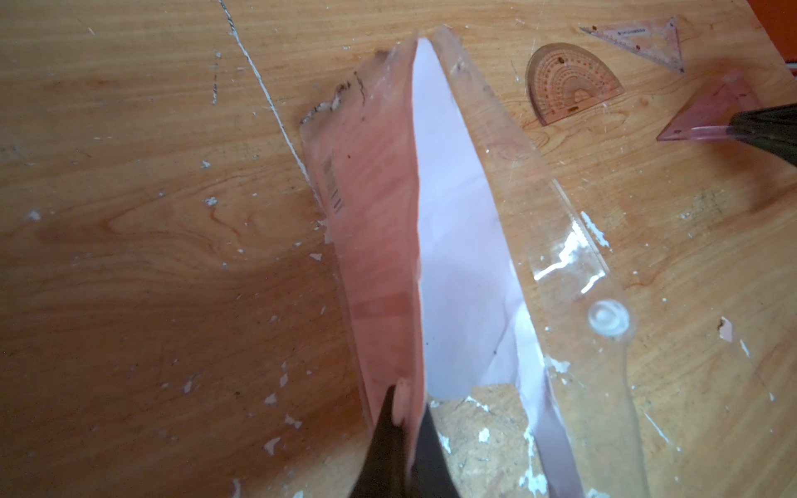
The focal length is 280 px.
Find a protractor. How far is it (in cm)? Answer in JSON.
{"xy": [571, 80], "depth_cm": 22.0}
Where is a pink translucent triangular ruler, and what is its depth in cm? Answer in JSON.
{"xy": [729, 97], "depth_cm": 27.3}
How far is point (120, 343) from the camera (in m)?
0.113
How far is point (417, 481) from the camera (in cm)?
6.0
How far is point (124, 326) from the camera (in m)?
0.115
